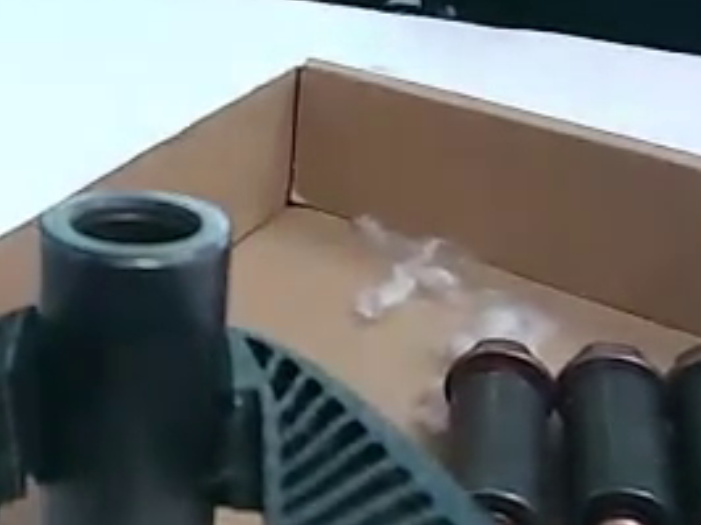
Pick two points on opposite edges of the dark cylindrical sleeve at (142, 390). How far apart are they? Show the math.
Physical size ≈ 1.8 cm
Opposite edges: (43, 390), (230, 390)
Apparent size = 230 − 43 = 187 px
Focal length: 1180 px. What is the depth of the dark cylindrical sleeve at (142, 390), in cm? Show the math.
Distance = focal length × physical size ÷ apparent size = 1180 × 1.8 ÷ 187 = 11.4 cm
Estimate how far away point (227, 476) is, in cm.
11.8
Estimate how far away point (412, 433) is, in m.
0.239
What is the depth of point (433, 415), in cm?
24.4
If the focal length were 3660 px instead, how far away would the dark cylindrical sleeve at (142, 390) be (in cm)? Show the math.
Distance = focal length × physical size ÷ apparent size = 3660 × 1.8 ÷ 187 = 35.2 cm
